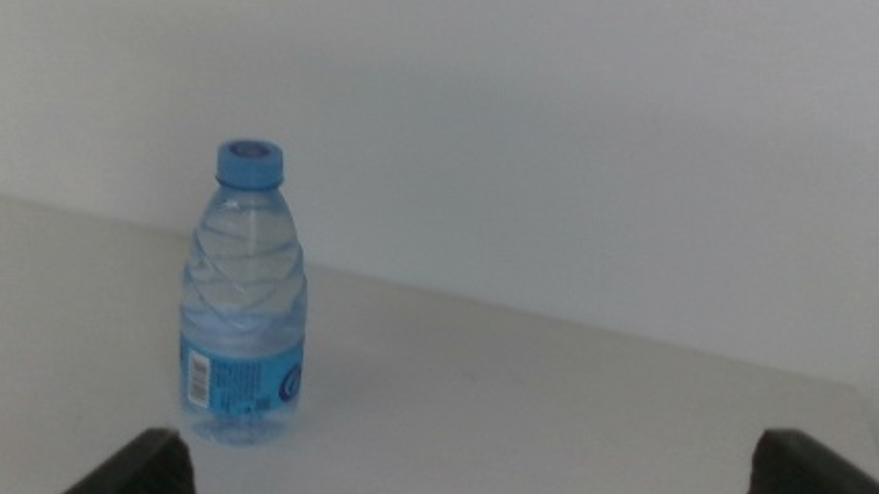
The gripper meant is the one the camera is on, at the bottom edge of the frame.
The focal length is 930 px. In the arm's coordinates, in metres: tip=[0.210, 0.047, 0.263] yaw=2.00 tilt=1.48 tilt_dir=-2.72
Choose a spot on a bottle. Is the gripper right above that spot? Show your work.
Bottle: at (246, 294)
Going straight down, the gripper lands: below the image
Error right in the image ≈ -0.077 m
Error up in the image ≈ 0.303 m
Image right, in the arm's axes = (cos(yaw), sin(yaw)) = (cos(2.00), sin(2.00)) = (-0.416, 0.909)
Image up, in the arm's axes = (-sin(yaw), cos(yaw)) = (-0.909, -0.416)
Move = error right × image right + error up × image up = -0.077 × (-0.416, 0.909) + 0.303 × (-0.909, -0.416) = (-0.243, -0.196) m
Target = tip + move = (0.210, 0.047) + (-0.243, -0.196) = (-0.033, -0.149) m
Distance to move = √((-0.243)² + (-0.196)²) = 0.312 m
Lined up (within 0.02 m)? 0.312 ≥ 0.02, so no
